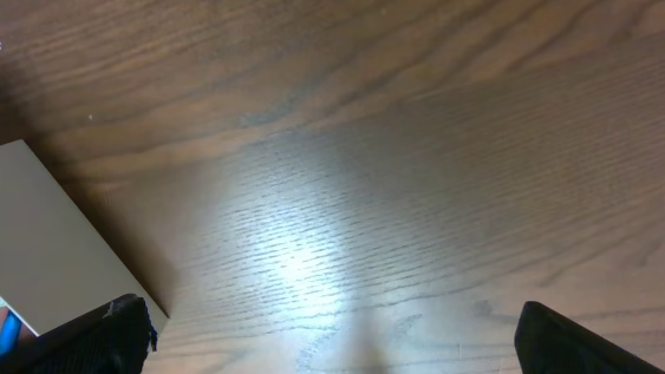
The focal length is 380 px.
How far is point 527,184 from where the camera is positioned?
285 millimetres

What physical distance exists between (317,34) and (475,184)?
6.15 inches

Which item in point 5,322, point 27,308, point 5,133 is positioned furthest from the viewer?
point 5,322

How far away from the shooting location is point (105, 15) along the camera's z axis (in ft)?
0.82

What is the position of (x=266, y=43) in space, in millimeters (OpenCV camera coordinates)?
(-44, -96, 254)

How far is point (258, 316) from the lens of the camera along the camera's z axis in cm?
33.9

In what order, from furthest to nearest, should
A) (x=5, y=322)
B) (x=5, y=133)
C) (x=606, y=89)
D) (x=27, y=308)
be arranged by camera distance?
(x=5, y=322), (x=5, y=133), (x=606, y=89), (x=27, y=308)

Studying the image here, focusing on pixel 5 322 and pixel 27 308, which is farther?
pixel 5 322

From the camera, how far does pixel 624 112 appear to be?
0.26 m

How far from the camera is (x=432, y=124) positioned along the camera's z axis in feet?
0.89

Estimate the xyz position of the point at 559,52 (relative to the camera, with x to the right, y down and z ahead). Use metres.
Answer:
(0.148, -0.088, 0.251)

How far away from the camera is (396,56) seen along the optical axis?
10.02 inches

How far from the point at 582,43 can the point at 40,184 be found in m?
0.39

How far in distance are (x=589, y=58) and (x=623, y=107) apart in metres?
0.04

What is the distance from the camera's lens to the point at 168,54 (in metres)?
0.26

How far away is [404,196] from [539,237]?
0.11 meters

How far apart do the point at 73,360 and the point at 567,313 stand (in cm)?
36.7

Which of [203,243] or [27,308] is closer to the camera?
[27,308]

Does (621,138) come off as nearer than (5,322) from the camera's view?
Yes

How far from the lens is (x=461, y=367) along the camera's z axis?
0.35 m

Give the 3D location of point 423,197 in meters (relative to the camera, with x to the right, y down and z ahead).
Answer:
(0.069, 0.008, 0.292)

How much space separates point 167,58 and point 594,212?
332mm

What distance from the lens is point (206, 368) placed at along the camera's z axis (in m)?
0.36
